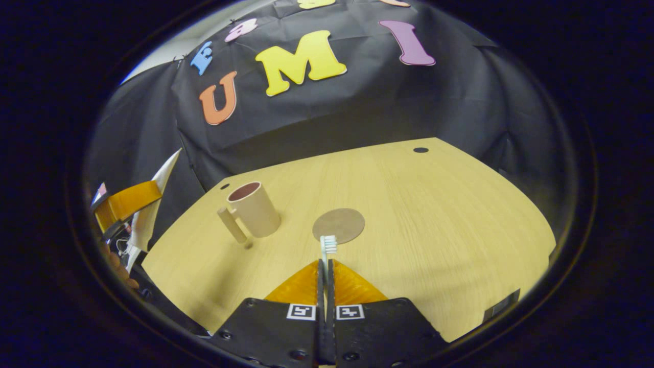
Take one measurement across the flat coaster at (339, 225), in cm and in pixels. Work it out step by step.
Actual span ≈ 9.5 cm
Opposite edges: (312, 226), (364, 226)
Apparent span = 364 − 312 = 52 px
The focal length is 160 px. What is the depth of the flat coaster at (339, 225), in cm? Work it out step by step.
Distance = focal length × actual span / apparent span = 160 × 9.5 / 52 = 29.2 cm
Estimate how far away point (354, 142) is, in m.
0.628
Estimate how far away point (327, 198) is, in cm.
37.8
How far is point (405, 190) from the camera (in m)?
0.324
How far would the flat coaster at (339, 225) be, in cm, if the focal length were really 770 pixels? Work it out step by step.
Distance = focal length × actual span / apparent span = 770 × 9.5 / 52 = 140.7 cm
